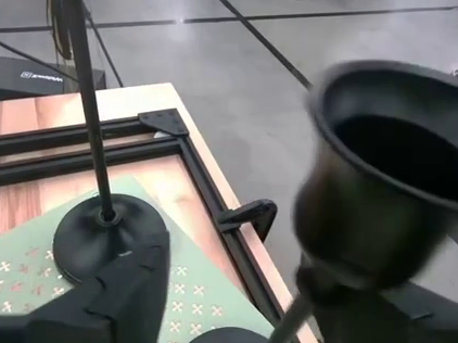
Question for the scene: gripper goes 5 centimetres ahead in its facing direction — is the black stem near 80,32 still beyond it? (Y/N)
N
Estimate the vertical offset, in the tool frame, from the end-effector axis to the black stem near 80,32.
up by 6.3 centimetres
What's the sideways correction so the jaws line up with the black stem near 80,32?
left by 5.3 centimetres
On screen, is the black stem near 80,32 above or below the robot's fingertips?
above
